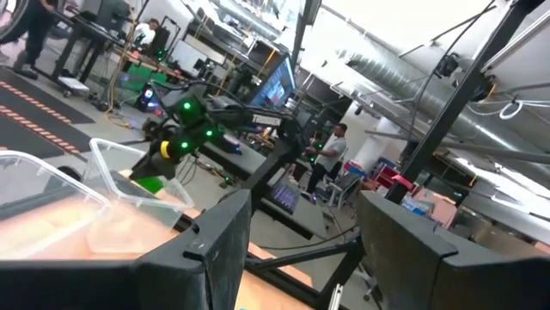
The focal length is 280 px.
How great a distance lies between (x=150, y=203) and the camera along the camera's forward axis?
556mm

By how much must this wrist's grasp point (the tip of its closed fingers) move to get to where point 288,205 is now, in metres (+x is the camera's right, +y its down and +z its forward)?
(0.047, 0.218, 1.292)

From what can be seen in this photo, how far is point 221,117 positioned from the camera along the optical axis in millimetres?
598

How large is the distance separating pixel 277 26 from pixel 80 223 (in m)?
5.189

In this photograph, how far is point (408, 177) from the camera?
2.604ft

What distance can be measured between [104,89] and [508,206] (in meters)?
6.865

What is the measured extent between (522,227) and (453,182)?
1.244m

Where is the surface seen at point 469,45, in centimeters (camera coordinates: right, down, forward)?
(229.1, -134.0, 327.8)

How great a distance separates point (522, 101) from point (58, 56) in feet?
20.786

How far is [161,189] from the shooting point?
69.3 cm

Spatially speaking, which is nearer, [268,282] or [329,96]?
[268,282]

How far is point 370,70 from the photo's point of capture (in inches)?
174.09

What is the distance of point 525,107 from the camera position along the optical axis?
3.704 meters

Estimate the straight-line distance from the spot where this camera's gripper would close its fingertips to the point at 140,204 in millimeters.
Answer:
523

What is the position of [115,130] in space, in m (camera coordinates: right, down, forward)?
(-2.059, -0.352, 3.533)

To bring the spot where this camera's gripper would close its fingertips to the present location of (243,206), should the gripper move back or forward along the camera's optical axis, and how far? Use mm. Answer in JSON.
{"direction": "back", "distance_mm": 18}

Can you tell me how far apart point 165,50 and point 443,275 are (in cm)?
560.8

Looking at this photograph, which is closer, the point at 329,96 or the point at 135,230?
the point at 135,230

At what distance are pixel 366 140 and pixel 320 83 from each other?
1.469 meters

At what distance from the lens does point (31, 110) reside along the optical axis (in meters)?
2.777

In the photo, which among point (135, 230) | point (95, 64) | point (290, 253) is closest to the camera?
point (135, 230)

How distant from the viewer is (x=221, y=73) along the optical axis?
5321mm

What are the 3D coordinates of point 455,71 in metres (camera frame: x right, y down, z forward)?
(2.413, -1.160, 3.721)

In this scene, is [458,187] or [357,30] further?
[458,187]

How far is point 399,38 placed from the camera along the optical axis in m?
4.054

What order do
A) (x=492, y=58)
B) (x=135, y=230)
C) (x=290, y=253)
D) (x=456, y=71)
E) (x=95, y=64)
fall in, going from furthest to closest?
(x=95, y=64)
(x=456, y=71)
(x=290, y=253)
(x=492, y=58)
(x=135, y=230)

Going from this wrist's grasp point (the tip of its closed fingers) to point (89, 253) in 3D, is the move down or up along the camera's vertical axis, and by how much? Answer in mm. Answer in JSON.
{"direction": "down", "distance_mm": 171}
